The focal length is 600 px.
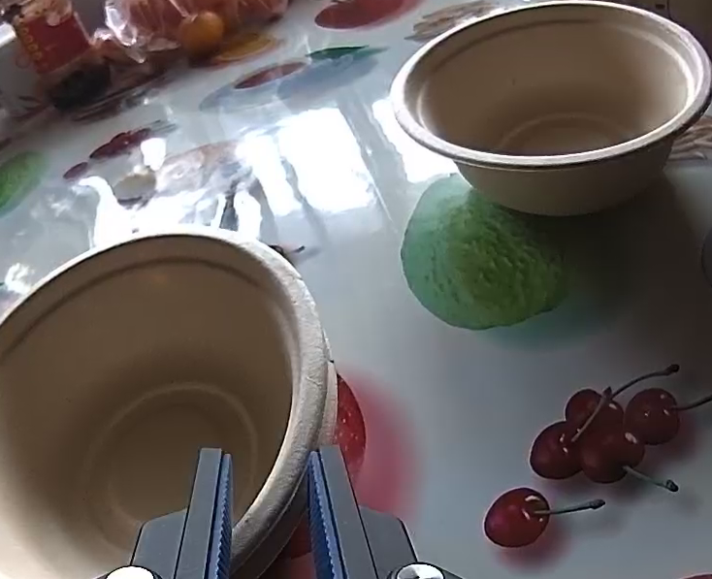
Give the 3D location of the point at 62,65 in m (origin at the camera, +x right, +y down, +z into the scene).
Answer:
(-0.255, -0.205, 0.461)

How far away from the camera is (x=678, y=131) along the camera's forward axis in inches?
6.66

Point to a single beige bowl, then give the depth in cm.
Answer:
(551, 109), 26.5 cm

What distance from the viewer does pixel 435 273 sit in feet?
0.757

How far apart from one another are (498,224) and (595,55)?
0.097 m

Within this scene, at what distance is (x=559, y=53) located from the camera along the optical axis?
255mm

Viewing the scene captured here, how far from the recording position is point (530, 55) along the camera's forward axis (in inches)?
10.26

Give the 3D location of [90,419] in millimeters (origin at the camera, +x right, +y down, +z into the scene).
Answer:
(-91, 45, 188)

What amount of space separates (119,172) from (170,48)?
0.549 ft

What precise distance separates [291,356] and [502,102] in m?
0.176

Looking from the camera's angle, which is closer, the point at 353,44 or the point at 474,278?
the point at 474,278

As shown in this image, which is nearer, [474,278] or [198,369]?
[198,369]

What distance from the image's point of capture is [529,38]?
25.9 cm

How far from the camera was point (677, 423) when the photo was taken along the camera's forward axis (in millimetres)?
159

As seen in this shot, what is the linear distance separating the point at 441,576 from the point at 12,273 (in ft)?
1.061

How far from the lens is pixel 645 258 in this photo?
20.3 cm

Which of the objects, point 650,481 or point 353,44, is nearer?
point 650,481

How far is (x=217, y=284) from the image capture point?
0.178m
